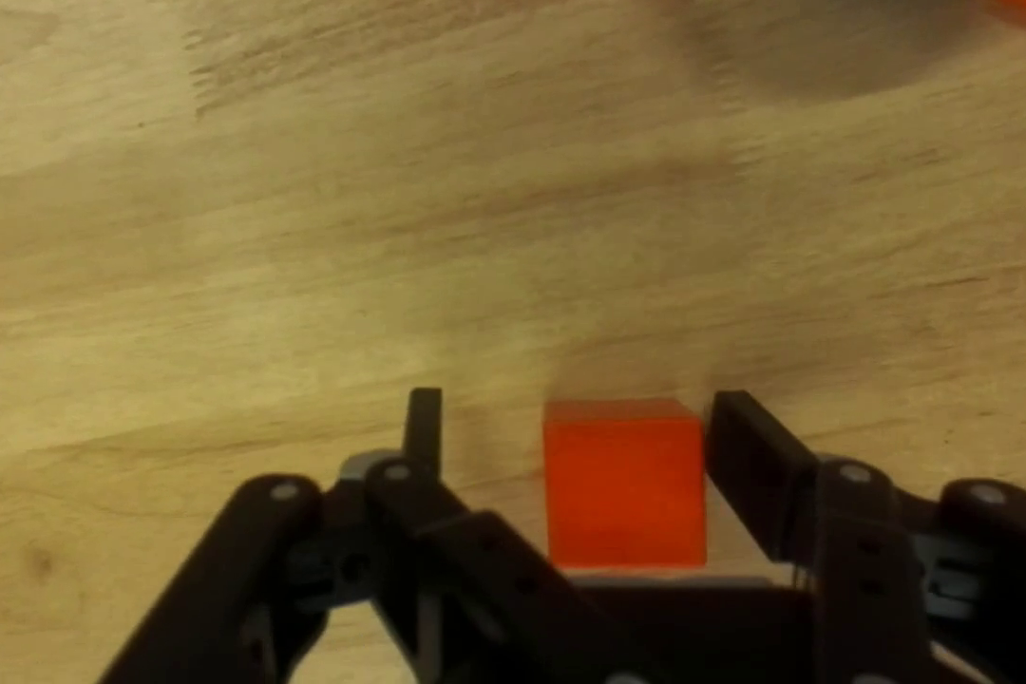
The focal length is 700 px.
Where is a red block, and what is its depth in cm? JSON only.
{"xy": [625, 490], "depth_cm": 14.6}
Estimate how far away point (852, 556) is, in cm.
9.2
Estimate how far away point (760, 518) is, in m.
0.141
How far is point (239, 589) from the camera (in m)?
0.092
